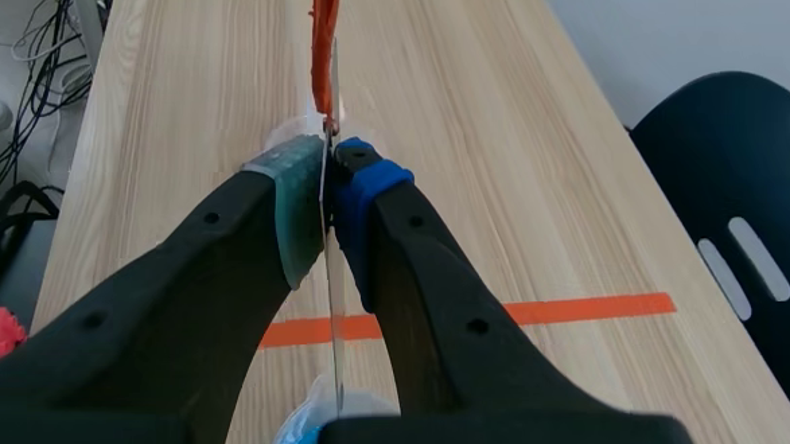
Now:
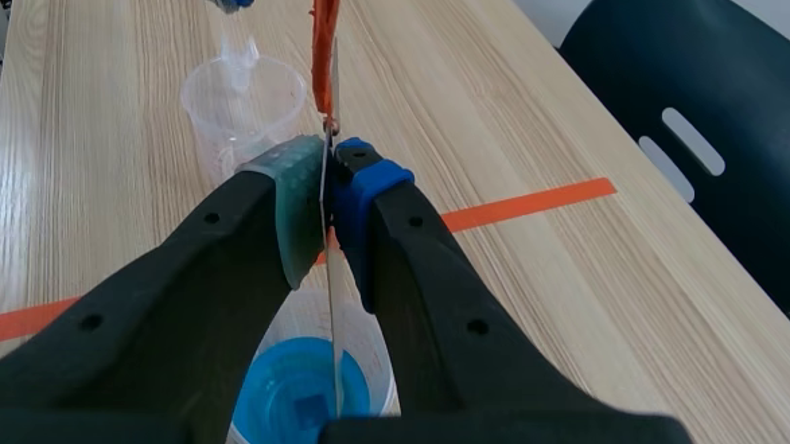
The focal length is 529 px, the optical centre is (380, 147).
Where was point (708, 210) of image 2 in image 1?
[763, 334]
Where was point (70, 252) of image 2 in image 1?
hidden
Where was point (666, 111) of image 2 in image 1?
[735, 219]
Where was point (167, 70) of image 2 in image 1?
[247, 103]
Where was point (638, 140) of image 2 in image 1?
[699, 242]
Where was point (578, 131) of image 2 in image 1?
[644, 236]
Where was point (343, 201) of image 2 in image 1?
on the gripper
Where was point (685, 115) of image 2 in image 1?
[756, 229]
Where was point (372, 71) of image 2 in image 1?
[445, 136]
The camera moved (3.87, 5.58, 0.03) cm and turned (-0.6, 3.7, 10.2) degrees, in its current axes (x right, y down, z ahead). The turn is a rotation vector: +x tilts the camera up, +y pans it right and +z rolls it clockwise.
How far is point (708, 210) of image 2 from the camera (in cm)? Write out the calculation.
Match in image 1: (763, 334)
Lens distortion: too large to triangulate
Depth ~ 64.4 cm
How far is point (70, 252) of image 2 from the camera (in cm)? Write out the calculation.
Match in image 1: hidden, so can't triangulate
Depth ~ 39.5 cm
